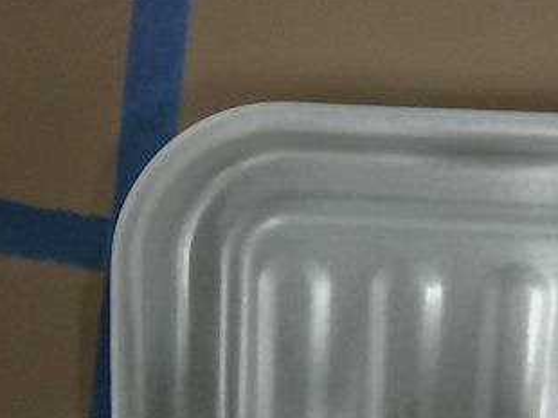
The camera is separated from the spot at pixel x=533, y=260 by 14.6 cm.
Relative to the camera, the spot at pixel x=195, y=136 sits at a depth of 14.4 cm.
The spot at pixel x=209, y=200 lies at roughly 14.9 cm from the camera.
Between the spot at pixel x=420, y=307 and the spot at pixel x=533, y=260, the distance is 2.2 cm.
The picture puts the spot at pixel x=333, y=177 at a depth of 14.8 cm.
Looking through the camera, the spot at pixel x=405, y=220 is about 14.8 cm away.
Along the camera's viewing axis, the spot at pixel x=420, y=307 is 14.9 cm out.
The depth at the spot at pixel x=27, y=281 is 15.8 cm.
